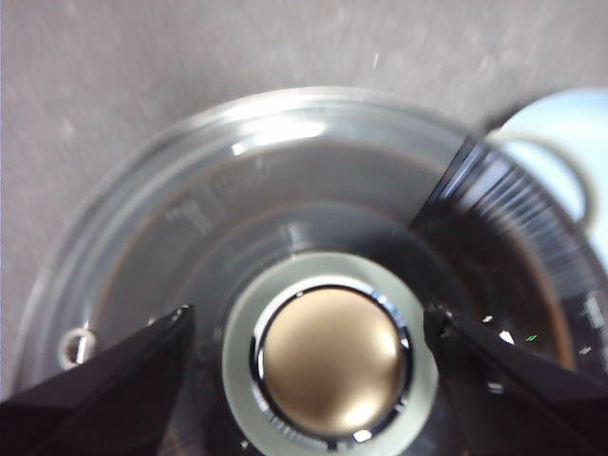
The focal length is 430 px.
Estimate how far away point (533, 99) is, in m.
0.346
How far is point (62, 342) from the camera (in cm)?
18.3
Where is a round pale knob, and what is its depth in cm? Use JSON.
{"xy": [332, 363], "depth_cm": 11.7}
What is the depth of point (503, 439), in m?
0.091
